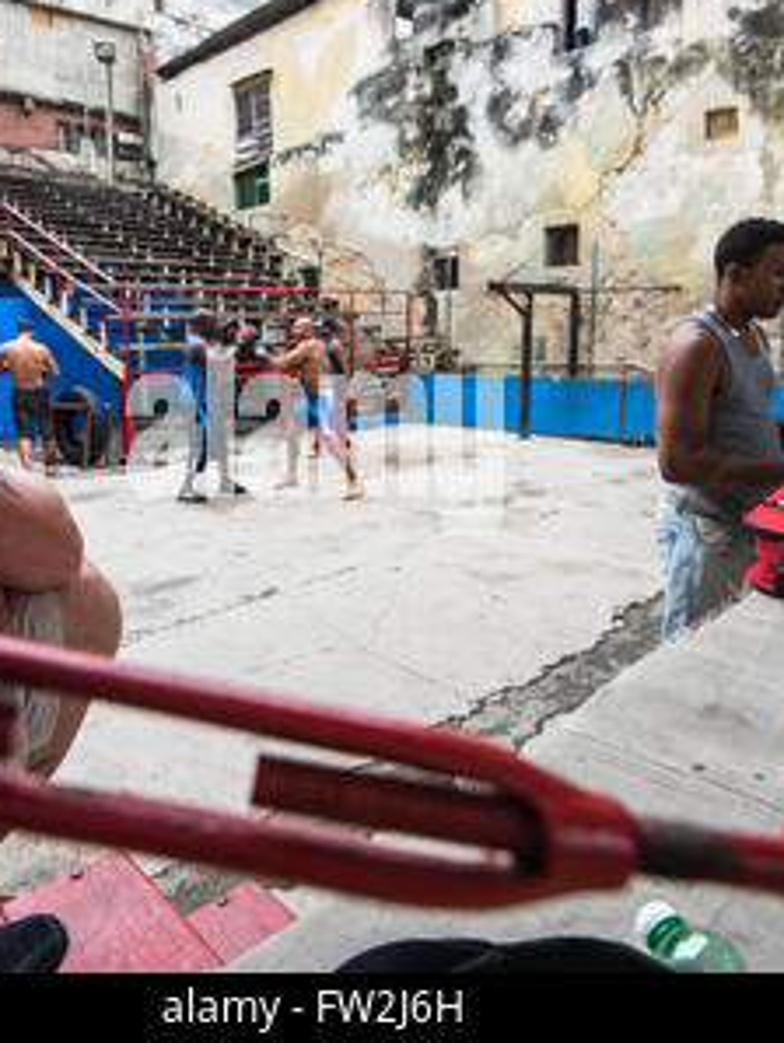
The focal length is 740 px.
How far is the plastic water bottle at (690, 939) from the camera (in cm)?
103.6
